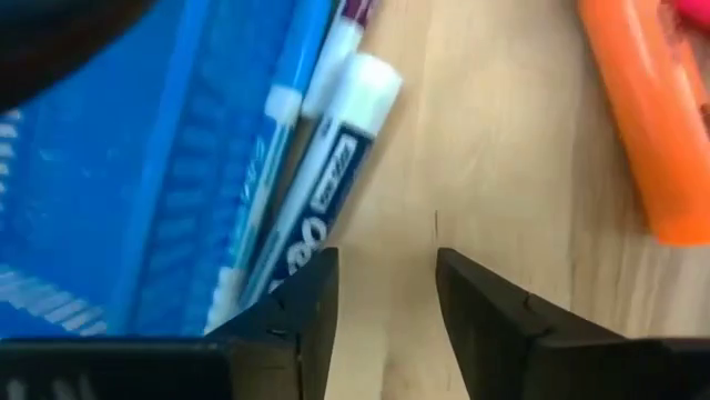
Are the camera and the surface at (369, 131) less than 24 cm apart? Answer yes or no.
Yes.

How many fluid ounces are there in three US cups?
Three US cups is 24 US fluid ounces.

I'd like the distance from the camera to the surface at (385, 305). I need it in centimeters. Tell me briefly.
11.6 cm, roughly.

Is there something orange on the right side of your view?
Yes, there is.

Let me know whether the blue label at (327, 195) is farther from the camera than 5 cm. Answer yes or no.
Yes.

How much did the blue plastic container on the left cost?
I can't tell what it cost from a photo.

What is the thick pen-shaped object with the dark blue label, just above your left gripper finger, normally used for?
It's a dry-erase marker, normally used for writing on whiteboards.

